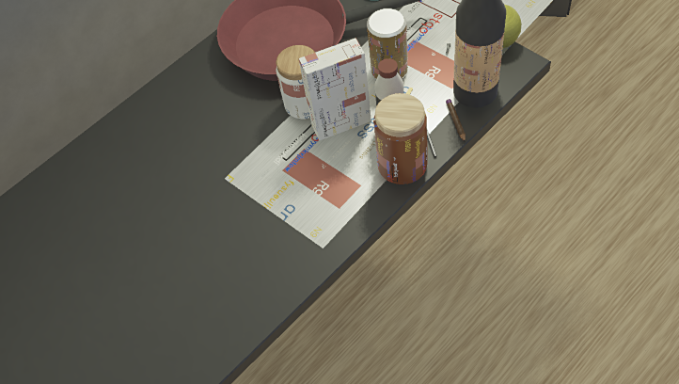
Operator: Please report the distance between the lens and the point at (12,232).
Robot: 1.3 metres.
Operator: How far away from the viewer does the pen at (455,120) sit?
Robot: 1.3 metres.
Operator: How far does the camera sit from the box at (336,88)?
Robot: 1.2 metres.
